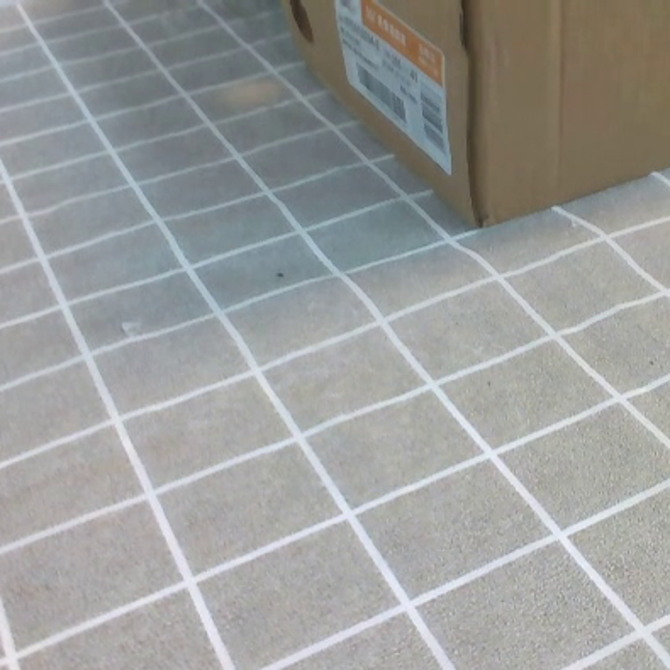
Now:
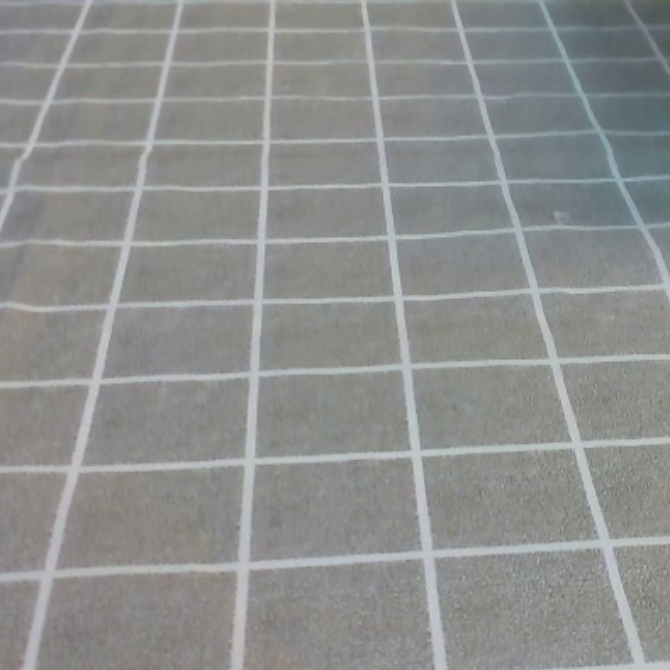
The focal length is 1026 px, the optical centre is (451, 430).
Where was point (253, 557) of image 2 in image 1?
out of view
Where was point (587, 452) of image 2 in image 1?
[201, 586]
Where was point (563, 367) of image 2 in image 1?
[161, 497]
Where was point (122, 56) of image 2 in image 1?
out of view
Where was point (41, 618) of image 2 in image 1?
out of view
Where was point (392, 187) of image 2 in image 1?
out of view
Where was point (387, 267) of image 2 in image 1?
out of view
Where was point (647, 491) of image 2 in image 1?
[270, 607]
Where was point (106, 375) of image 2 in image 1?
out of view
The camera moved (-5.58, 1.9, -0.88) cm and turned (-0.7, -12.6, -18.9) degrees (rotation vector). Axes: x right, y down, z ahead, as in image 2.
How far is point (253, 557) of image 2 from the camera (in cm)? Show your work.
Match in image 1: out of view, so can't triangulate
Estimated depth ≈ 27.0 cm
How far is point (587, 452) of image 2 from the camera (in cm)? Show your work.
Match in image 1: (201, 586)
Lens distortion: small
With the camera's turn undone = (201, 586) rotated by (0.7, 12.6, 18.9) degrees = (394, 518)
Parallax in x = 394 - 587 = -193 px
Pixels from centre = 394 - 451 = -57 px
Depth = (focal length × move right - pixels from centre × move ahead) / parallax = (1026 × (-5.58) - (-57) × (-0.88)) / (-193) = (-5725.08 - 50.16) / (-193) = -5775.24 / (-193) = 29.9 cm
